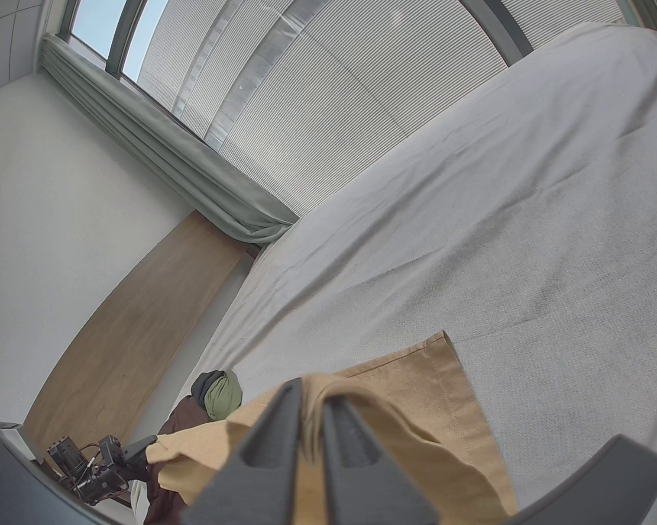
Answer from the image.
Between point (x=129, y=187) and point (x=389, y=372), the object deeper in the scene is point (x=129, y=187).
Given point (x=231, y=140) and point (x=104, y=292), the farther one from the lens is point (x=231, y=140).
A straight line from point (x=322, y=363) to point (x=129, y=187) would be 55.2 inches long.
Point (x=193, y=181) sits 40.7 inches from the camera.
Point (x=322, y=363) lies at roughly 12.6 inches from the camera.
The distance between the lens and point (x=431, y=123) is 27.7 inches.
